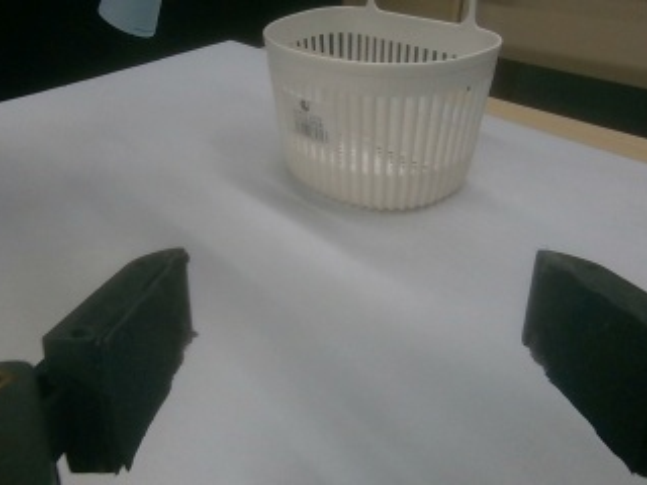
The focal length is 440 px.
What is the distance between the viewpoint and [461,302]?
0.243 meters

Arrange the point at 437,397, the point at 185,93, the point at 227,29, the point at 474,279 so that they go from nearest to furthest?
the point at 437,397 < the point at 474,279 < the point at 185,93 < the point at 227,29

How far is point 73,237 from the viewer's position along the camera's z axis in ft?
0.961

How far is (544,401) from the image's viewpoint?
0.640 ft

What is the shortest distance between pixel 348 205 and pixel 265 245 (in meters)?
0.070

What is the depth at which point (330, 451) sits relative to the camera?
18.0 centimetres

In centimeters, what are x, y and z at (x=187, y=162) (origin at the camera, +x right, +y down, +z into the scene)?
(-11.5, -6.7, 36.6)

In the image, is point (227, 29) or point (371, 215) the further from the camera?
point (227, 29)

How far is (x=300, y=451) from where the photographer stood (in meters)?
0.180

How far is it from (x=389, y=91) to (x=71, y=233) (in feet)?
0.754

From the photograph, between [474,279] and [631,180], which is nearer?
[474,279]

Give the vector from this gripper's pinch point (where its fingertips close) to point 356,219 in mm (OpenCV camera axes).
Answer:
(16, -22, 191)

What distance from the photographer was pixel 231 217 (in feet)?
1.007

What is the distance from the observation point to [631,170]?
350 millimetres

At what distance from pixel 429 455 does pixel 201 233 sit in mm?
194

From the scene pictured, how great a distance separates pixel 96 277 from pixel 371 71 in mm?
205

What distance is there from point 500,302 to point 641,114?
73.27 inches

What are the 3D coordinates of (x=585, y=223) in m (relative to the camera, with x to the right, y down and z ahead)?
(0.177, -0.013, 0.298)

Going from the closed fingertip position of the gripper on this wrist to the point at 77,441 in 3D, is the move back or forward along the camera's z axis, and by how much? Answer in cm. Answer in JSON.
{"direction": "back", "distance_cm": 5.0}

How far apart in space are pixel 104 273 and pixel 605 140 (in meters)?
0.464

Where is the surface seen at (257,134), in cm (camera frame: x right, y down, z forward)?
(-6.0, -9.9, 40.2)

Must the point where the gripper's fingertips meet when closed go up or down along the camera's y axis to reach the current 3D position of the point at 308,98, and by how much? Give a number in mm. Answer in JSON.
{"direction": "up", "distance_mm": 98}

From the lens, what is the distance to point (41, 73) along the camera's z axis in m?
0.615

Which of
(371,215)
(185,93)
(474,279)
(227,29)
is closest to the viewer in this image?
(474,279)

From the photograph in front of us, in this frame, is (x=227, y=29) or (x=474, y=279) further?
(x=227, y=29)

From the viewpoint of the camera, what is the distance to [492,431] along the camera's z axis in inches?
7.28

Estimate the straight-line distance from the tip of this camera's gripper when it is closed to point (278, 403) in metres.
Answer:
0.111
